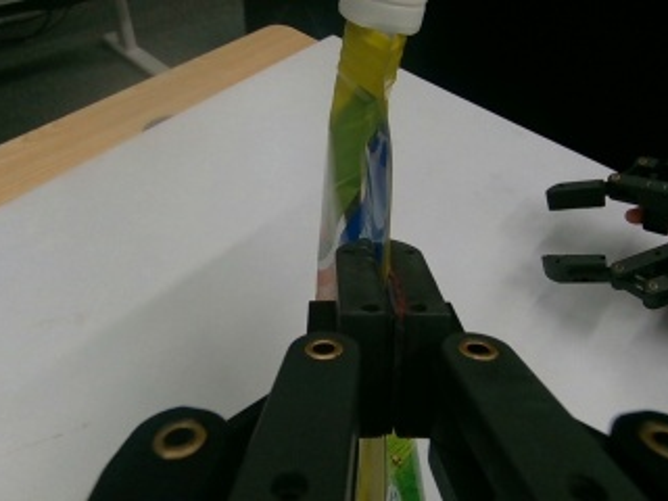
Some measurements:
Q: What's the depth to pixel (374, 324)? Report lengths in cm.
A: Its depth is about 8.0 centimetres.
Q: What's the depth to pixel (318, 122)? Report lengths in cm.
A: Its depth is about 43.2 centimetres.
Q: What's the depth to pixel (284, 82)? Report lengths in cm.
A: Its depth is about 46.8 centimetres.
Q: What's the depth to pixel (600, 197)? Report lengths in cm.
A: Its depth is about 33.4 centimetres.
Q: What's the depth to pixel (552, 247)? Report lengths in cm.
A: Its depth is about 36.6 centimetres.
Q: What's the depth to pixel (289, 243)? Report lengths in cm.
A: Its depth is about 33.8 centimetres.
